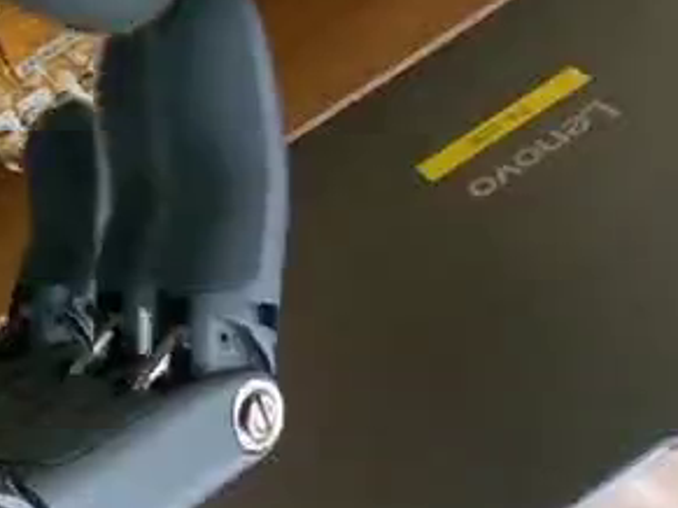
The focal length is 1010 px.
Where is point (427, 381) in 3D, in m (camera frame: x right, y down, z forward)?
(0.026, 0.039, 0.322)

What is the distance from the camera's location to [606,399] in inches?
11.73

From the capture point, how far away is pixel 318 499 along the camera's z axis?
304mm

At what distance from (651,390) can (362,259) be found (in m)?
0.11

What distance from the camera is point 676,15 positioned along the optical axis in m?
0.41

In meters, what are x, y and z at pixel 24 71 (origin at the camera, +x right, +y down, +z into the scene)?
(-0.080, -0.047, 0.247)

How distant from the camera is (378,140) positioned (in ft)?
1.36

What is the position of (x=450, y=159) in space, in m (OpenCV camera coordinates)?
(0.041, -0.036, 0.391)

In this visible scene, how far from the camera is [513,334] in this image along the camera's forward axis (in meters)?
0.32

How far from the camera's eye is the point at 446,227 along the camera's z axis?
14.43 inches

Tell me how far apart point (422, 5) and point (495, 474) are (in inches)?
5.20

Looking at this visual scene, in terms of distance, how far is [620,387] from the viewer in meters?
0.30

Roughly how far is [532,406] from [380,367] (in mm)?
51

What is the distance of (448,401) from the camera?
0.31 metres

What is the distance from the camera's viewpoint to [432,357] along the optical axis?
0.33m

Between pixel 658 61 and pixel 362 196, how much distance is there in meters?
0.12

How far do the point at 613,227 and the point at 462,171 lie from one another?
65 millimetres
